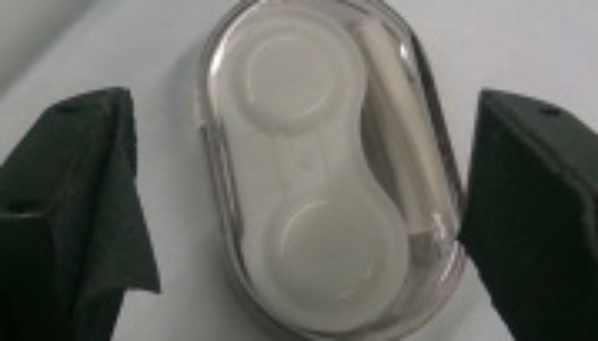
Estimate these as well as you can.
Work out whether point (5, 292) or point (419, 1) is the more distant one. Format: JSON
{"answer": "point (419, 1)"}
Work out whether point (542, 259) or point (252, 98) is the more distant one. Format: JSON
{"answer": "point (252, 98)"}
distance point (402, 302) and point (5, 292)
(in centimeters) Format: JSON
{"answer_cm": 6.4}
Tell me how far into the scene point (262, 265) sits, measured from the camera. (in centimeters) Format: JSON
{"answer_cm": 11.3}
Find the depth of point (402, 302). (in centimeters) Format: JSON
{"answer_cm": 11.6}
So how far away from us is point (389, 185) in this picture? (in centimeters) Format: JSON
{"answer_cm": 12.1}
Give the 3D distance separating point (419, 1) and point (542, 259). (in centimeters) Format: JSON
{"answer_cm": 8.1}
